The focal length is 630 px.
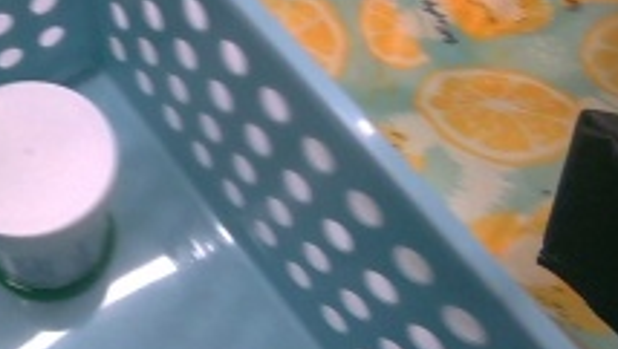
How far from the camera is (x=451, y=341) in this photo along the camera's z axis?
0.14 m

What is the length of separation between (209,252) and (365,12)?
110 millimetres

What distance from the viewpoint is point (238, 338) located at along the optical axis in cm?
18.4

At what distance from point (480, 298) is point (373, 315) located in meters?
0.04

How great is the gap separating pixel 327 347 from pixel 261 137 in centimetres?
6.9

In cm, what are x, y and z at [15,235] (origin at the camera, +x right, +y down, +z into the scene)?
(-6.3, 1.3, 12.7)

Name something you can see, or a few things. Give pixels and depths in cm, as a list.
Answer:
- small white-lidded cup (27, 186): 13.1 cm

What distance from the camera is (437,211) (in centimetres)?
12.4

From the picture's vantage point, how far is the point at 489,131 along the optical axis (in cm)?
23.1

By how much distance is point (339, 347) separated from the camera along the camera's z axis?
0.583ft

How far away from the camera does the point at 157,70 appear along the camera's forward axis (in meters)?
0.18

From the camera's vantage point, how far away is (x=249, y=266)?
0.634 feet

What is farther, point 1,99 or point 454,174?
point 454,174

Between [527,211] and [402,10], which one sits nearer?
[527,211]

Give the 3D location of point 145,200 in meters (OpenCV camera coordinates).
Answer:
(-0.052, 0.008, 0.193)

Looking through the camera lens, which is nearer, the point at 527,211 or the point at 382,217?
the point at 382,217

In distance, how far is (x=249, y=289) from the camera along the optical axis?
0.626 ft

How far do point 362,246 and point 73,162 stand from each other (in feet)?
0.22
